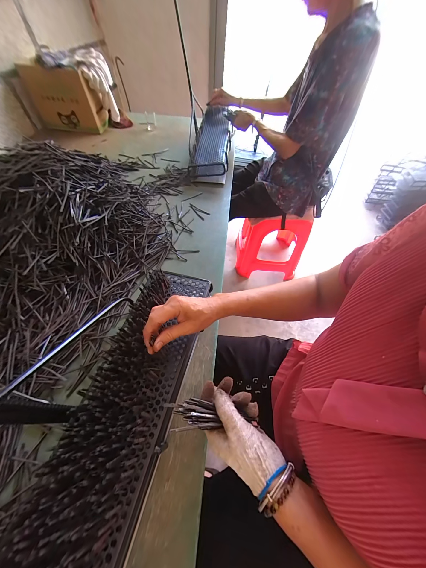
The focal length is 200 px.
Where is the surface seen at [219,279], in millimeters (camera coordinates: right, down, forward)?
(18, -14, 576)

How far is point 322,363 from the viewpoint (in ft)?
0.86

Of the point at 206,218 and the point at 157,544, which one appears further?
the point at 206,218

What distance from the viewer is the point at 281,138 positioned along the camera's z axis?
77.6 cm

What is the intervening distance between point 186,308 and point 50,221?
433mm

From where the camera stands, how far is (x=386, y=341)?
209 mm

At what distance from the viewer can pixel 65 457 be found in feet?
0.85

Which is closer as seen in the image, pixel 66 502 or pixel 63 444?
pixel 66 502

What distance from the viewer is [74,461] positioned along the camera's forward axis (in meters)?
0.26

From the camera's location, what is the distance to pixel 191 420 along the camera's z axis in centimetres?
28.3

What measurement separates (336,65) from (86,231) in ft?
3.00

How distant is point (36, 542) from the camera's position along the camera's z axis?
0.22 m

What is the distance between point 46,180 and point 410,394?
0.76 m

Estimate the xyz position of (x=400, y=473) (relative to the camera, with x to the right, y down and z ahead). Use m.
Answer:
(0.163, 0.164, 0.174)

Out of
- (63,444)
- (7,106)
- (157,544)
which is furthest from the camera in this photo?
(7,106)

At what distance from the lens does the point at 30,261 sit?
45.7cm

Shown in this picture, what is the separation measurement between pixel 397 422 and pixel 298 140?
2.859ft

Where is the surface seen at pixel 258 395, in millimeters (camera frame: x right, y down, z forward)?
(101, 244, 440)

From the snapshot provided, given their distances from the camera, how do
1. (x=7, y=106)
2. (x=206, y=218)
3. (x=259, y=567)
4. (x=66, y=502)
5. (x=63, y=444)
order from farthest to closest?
(x=7, y=106), (x=206, y=218), (x=259, y=567), (x=63, y=444), (x=66, y=502)

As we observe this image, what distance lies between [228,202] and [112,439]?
30.78 inches

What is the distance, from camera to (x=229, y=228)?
58.91 inches

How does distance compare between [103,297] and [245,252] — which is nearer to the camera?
[103,297]

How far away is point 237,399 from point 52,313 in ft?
1.49
